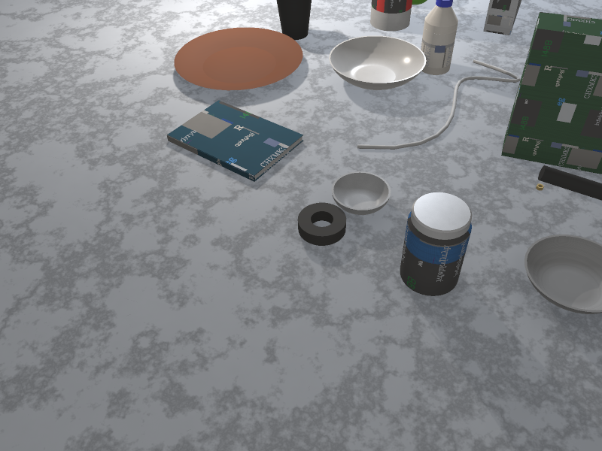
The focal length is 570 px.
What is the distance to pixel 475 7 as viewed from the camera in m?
1.323

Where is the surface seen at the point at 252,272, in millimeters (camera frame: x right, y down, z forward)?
(-65, 63, 757)

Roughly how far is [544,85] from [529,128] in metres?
0.076

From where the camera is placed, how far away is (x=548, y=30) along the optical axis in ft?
2.520

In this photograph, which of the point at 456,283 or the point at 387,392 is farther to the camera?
the point at 456,283

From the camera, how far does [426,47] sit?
3.550ft

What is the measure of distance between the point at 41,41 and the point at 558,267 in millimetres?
1135

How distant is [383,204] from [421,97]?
1.111ft

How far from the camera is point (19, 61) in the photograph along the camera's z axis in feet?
3.891

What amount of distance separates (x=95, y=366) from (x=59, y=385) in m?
0.042

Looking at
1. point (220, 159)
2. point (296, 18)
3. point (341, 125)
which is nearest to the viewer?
point (220, 159)

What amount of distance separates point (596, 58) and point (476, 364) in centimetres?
45.1

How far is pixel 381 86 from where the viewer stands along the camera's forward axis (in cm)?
102.2

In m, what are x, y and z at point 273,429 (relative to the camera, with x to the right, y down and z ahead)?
(-0.029, 0.216, 0.600)

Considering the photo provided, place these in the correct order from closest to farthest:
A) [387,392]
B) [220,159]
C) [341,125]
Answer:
[387,392], [220,159], [341,125]

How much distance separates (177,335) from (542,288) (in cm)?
45.9

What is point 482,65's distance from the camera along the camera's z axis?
3.701 ft

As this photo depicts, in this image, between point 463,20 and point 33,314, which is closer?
point 33,314

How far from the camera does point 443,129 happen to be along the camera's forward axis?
96.9 cm

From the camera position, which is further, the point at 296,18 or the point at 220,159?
the point at 296,18

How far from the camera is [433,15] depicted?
3.429 ft

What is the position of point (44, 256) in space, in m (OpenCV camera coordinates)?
(-0.356, 0.043, 0.786)

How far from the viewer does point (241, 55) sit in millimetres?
1173
